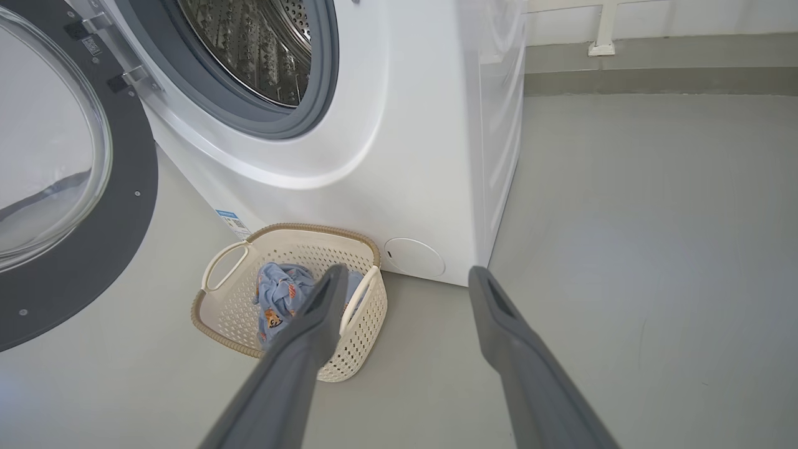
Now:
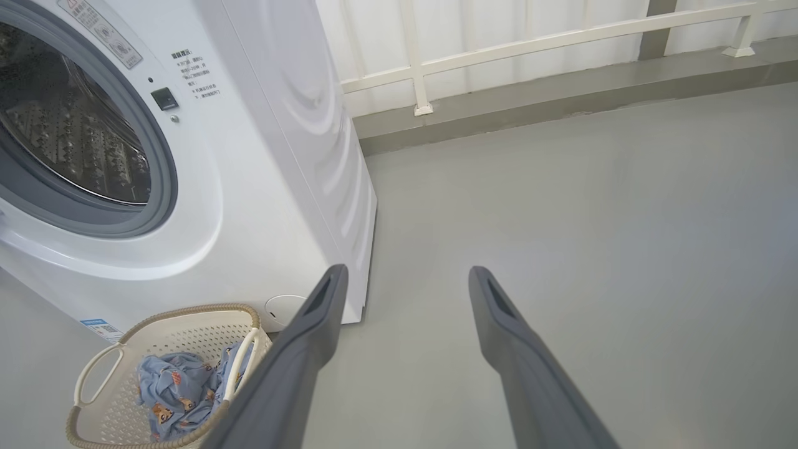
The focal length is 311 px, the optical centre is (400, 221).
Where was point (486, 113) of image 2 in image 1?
[692, 67]
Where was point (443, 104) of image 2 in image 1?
[628, 46]
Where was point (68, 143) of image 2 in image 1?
[228, 30]
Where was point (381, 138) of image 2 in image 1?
[540, 76]
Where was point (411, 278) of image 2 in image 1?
[551, 257]
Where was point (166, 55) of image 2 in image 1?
out of view
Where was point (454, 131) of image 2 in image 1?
[637, 85]
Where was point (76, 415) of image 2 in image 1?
[202, 298]
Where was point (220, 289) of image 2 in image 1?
[347, 215]
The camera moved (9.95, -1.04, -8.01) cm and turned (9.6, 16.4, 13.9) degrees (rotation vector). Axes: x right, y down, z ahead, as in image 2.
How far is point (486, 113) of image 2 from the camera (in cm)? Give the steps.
In image 1: (692, 67)
Lens distortion: too large to triangulate
Depth ≈ 109.7 cm
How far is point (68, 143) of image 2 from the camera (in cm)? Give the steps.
In image 1: (228, 30)
Lens distortion: too large to triangulate
Depth ≈ 51.8 cm
